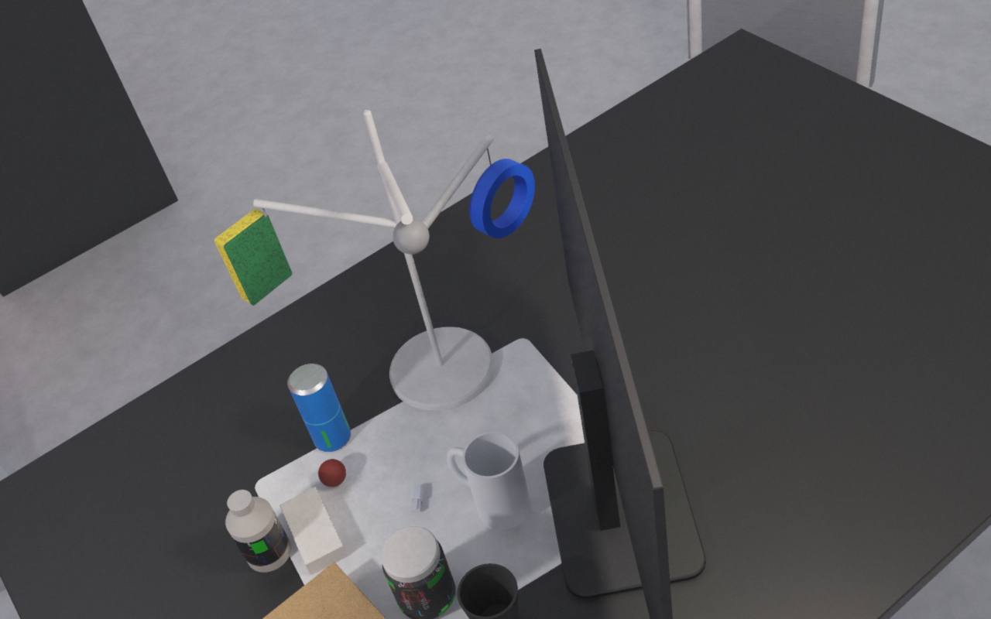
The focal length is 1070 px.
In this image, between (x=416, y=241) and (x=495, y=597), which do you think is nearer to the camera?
(x=416, y=241)

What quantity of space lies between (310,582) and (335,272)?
69.01 inches

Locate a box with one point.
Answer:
(313,531)

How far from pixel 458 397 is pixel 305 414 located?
8.45 inches

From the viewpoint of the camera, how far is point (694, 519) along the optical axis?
1.310 m

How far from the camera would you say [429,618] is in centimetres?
127.1

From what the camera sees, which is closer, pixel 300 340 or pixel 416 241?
pixel 416 241

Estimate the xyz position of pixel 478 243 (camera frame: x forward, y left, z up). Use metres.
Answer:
(1.728, 0.027, 0.107)

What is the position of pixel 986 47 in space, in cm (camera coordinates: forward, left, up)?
(322.7, -147.8, 78.9)

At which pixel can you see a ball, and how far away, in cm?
[331,473], 141.2 cm

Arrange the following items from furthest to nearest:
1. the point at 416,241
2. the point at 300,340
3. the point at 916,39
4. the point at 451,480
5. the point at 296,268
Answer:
the point at 916,39 → the point at 296,268 → the point at 300,340 → the point at 451,480 → the point at 416,241

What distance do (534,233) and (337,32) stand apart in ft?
7.860

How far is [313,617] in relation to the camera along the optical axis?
1259 mm

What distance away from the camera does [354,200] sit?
3.184 meters

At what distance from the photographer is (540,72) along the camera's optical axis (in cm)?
117.1

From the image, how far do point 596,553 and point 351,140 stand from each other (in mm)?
2332

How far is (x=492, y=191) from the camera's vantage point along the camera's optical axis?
4.664 feet

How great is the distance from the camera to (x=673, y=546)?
1.287 m

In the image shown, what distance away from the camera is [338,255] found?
9.924ft
